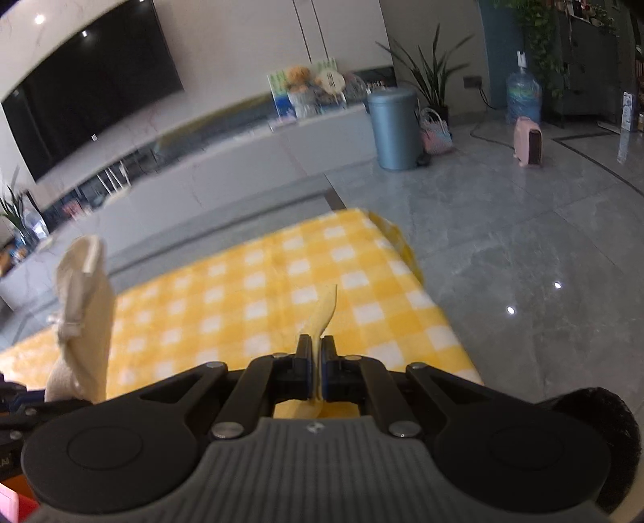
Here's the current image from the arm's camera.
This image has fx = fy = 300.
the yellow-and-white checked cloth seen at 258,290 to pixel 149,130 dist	1.569 m.
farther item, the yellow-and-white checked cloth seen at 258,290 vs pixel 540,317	Pixel 540,317.
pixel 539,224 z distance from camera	0.878 m.
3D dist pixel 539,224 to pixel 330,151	1.047 m.
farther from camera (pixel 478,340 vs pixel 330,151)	Pixel 330,151.
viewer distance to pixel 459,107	1.657 m.
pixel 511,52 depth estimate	1.384 m.
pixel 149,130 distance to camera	1.377 m.
